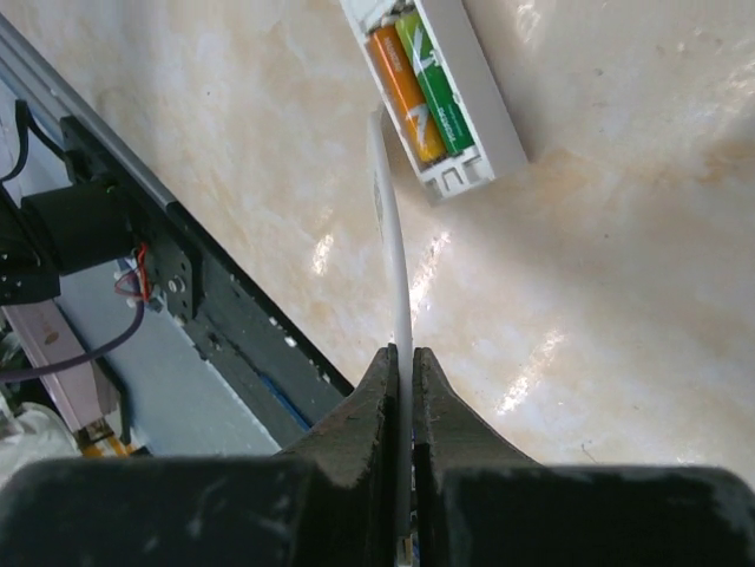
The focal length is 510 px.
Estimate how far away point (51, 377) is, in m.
0.715
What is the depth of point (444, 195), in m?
0.175
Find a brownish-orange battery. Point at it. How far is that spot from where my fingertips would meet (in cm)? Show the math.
Where the fingertips would meet: pixel (409, 357), depth: about 14.9 cm
Brownish-orange battery: pixel (392, 64), depth: about 16.1 cm
Ahead = object depth - fingertip depth = 16.1 - 14.9 = 1.2 cm
Right of the fingertips: about -0.6 cm
Down from the fingertips: about -9.1 cm
Straight-line distance = sqrt(ahead^2 + right^2 + down^2) = sqrt(1.2^2 + (-0.6)^2 + (-9.1)^2) = 9.2 cm
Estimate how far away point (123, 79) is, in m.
0.340
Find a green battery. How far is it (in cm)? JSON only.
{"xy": [431, 76], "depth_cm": 15.6}
